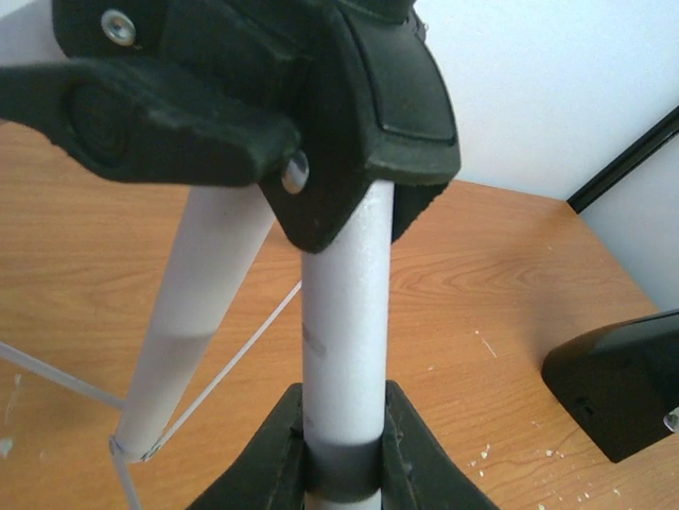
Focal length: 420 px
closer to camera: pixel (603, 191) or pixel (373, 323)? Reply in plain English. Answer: Pixel (373, 323) sits closer.
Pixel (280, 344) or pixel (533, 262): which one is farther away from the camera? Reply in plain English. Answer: Pixel (533, 262) is further away.
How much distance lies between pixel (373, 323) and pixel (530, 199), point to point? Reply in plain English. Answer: They're about 78.7 cm apart.
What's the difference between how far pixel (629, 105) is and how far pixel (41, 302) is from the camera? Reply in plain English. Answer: Depth difference is 41.1 cm.
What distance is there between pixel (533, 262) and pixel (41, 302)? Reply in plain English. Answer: Best guess: 58.2 cm.
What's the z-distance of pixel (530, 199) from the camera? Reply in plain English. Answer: About 75.9 cm from the camera.
